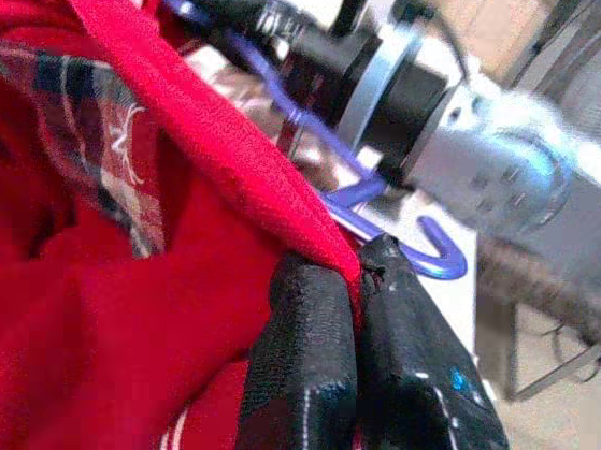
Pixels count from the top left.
Operator: The surface at (402, 140) and the surface at (311, 288): which one is nearer to the camera? Use a full sentence.
Robot: The surface at (402, 140) and the surface at (311, 288) differ in depth, and the closer of them is the surface at (311, 288).
Operator: camera to the surface at (541, 216) distance pls
Use meters. Use a full sentence.
Robot: Judging by eye, the surface at (541, 216) is 0.200 m from the camera.
Operator: Between the surface at (311, 288) and the surface at (402, 140), how far is it? Use meters. Use a full sentence.
Robot: The distance separating the surface at (402, 140) and the surface at (311, 288) is roughly 0.159 m.
Operator: Depth of the surface at (245, 128) from the viewer? Use meters. Use a full sentence.
Robot: Seen from the camera, the surface at (245, 128) lies at a depth of 0.085 m.
